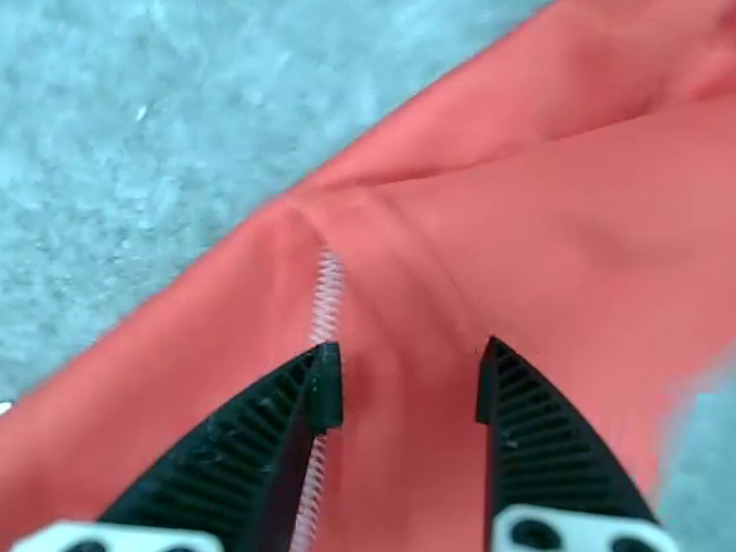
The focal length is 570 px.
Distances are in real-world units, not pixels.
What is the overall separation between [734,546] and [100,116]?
0.960 feet

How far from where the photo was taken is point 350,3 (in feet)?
0.481

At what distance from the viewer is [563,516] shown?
0.077 metres

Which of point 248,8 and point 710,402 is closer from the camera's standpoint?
point 248,8

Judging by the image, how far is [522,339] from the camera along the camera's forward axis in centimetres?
16.6

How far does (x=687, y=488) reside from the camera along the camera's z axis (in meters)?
0.229

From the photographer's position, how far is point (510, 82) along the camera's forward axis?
0.154 m

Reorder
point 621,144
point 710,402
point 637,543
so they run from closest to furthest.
point 637,543
point 621,144
point 710,402

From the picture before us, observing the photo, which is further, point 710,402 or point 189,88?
point 710,402

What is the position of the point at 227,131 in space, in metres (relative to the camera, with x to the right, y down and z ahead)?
(-0.036, -0.038, 0.147)

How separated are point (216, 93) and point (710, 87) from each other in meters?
0.138

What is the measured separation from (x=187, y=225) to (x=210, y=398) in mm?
45

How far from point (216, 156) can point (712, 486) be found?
0.229 m

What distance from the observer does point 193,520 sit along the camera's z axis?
82mm

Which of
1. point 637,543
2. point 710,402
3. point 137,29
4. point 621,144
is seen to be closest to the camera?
point 637,543

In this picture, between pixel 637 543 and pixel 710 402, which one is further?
pixel 710 402

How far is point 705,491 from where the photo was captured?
23.2cm

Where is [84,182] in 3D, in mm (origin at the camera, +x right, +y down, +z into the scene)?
(-70, -23, 141)

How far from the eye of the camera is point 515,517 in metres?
0.077

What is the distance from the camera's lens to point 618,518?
0.261ft

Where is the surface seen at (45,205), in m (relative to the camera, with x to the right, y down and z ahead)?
(-0.080, -0.017, 0.140)

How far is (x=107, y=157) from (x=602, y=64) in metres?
0.133

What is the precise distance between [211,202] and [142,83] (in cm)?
3.3
